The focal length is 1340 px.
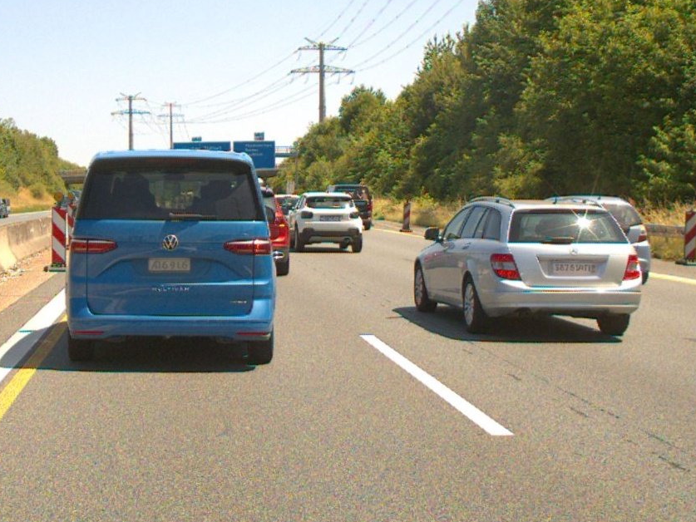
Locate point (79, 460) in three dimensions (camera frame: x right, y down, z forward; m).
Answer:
(-1.53, 1.09, 7.61)

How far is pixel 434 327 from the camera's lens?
15.6 m

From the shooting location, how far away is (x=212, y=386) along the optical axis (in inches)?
427

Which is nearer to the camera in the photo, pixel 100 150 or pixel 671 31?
pixel 100 150

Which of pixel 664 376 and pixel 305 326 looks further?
pixel 305 326

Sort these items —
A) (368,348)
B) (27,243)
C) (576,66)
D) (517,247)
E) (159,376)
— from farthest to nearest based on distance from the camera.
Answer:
(576,66) > (27,243) > (517,247) > (368,348) > (159,376)

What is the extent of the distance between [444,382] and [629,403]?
163cm

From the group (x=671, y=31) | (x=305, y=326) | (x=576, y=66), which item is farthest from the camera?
(x=576, y=66)

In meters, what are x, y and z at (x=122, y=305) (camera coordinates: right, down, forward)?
(-1.92, 0.37, 11.40)

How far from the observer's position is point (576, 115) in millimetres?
49631

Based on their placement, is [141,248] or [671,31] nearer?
[141,248]

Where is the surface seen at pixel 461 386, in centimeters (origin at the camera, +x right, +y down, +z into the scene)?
(89, 95, 1092)

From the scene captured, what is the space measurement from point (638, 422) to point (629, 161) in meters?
38.2

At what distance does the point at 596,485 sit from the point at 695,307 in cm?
1204

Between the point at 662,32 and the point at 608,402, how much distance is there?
3799cm

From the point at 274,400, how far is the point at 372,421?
3.47ft

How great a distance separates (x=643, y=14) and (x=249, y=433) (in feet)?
133

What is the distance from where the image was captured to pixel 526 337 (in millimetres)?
14611

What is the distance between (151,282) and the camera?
11407 millimetres

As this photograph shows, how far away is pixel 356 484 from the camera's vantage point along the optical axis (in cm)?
737

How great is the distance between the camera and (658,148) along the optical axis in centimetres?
4462

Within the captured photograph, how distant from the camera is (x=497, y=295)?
14.4 metres

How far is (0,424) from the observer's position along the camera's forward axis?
345 inches
